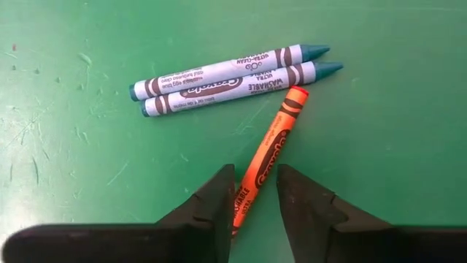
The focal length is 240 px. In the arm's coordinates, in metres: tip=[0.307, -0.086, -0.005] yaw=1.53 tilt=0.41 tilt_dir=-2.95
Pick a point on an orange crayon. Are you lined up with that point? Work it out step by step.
Orange crayon: pixel (266, 155)
Going straight down, the gripper lands at: (257, 174)
Offset right in the image: about 0.004 m
Offset up in the image: about 0.009 m
Image right, in the arm's axes = (cos(yaw), sin(yaw)) = (cos(1.53), sin(1.53)) = (0.041, 0.999)
Image up, in the arm's axes = (-sin(yaw), cos(yaw)) = (-0.999, 0.041)
Move = offset right * image right + offset up * image up = 0.004 * (0.041, 0.999) + 0.009 * (-0.999, 0.041) = (-0.009, 0.004) m
Target = tip + move = (0.307, -0.086) + (-0.009, 0.004) = (0.298, -0.082) m
Distance to move = sqrt((-0.009)^2 + 0.004^2) = 0.010 m
Lined up (within 0.02 m)? 0.010 < 0.02, so yes
